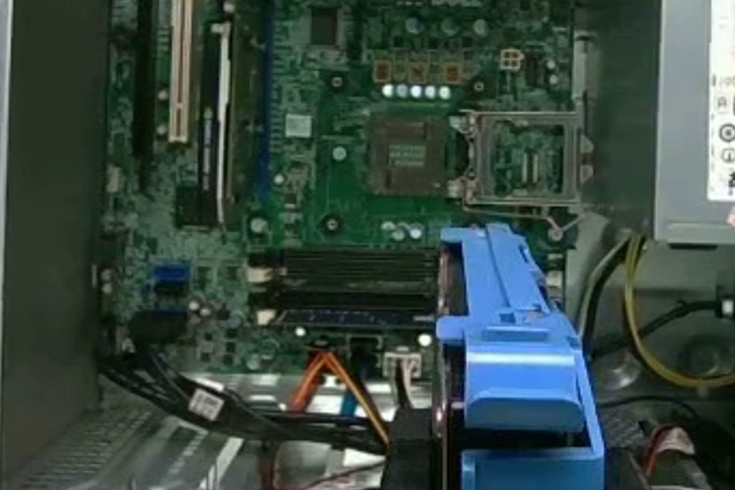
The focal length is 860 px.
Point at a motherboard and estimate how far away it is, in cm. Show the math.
Position in the image: (321, 110)
Endpoints: (107, 135), (580, 156)
Size in pixels = sqrt((580 - 107)^2 + (156 - 135)^2) = 473 px
Actual size: about 24.6 cm
Distance = focal length * actual size / size in pixels = 860 * 24.6 / 473 = 44.7 cm
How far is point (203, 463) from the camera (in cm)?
37.4
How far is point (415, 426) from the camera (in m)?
0.15
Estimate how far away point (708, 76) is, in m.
0.31
